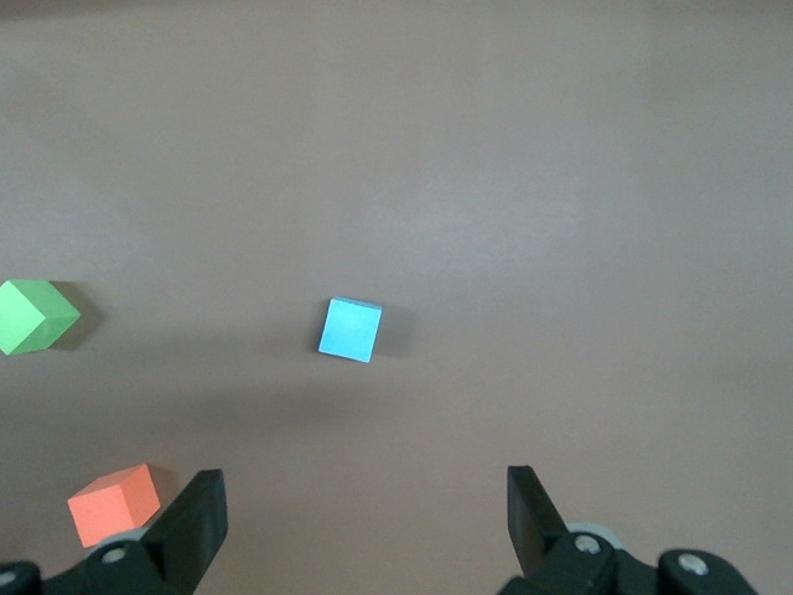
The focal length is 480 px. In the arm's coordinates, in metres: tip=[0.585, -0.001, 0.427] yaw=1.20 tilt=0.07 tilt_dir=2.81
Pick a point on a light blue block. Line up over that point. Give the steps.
Light blue block: pixel (353, 321)
Going straight down, the gripper lands at: (388, 332)
Error right in the picture ~ -0.038 m
Error up in the picture ~ 0.020 m
Picture right, in the arm's axes = (cos(yaw), sin(yaw)) = (cos(1.20), sin(1.20)) = (0.362, 0.932)
Picture up, in the arm's axes = (-sin(yaw), cos(yaw)) = (-0.932, 0.362)
Move = error right * picture right + error up * picture up = -0.038 * (0.362, 0.932) + 0.020 * (-0.932, 0.362) = (-0.032, -0.028) m
Target = tip + move = (0.585, -0.001) + (-0.032, -0.028) = (0.553, -0.029) m
Length of the move = sqrt((-0.032)**2 + (-0.028)**2) = 0.043 m
Lined up before the move (within 0.02 m)? 0.043 >= 0.02, so no
